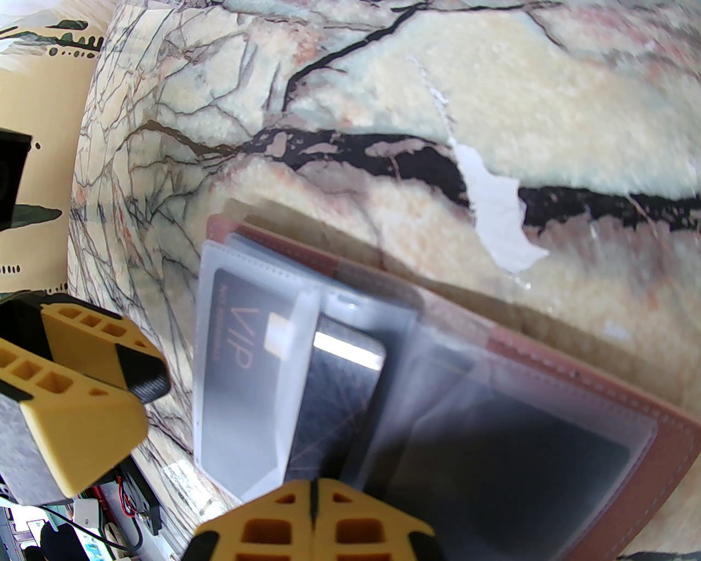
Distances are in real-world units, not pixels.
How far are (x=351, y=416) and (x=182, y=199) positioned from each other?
0.125 meters

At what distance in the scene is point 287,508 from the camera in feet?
0.228

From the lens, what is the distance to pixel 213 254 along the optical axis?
11.0cm

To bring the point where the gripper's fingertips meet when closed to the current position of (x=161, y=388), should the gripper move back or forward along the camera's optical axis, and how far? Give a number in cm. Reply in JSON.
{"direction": "forward", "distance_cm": 3.8}

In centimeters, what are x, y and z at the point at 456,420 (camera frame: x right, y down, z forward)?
(2.9, 2.8, 6.7)

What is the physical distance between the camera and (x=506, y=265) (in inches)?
2.70

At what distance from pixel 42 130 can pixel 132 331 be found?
0.465 meters

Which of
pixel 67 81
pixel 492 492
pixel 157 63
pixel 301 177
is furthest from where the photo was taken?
pixel 67 81

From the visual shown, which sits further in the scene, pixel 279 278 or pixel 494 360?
pixel 279 278

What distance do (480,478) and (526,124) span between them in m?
0.075

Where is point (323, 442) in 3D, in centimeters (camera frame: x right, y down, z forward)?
(0.2, 4.1, 8.9)

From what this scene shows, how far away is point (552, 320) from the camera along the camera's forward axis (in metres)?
0.062

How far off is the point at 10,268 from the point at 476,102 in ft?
2.009

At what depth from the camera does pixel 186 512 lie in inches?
7.98

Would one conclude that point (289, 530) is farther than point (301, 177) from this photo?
No

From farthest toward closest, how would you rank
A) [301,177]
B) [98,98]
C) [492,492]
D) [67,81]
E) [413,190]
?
[67,81], [98,98], [301,177], [413,190], [492,492]

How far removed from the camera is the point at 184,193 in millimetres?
156

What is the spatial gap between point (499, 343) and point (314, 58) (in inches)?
3.77

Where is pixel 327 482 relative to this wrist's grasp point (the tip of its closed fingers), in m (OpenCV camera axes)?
(0.000, -0.001, -0.010)

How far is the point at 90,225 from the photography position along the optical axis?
300mm

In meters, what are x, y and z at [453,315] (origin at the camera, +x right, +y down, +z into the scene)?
(0.028, 0.007, 0.072)

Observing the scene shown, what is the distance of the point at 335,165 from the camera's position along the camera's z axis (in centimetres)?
9.7

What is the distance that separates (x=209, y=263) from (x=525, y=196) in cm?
9.0

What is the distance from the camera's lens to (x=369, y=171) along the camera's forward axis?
90mm

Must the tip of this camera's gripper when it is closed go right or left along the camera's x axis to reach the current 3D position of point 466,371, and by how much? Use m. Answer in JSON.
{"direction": "right", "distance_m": 0.027}

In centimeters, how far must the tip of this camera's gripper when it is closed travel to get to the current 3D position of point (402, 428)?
2.8
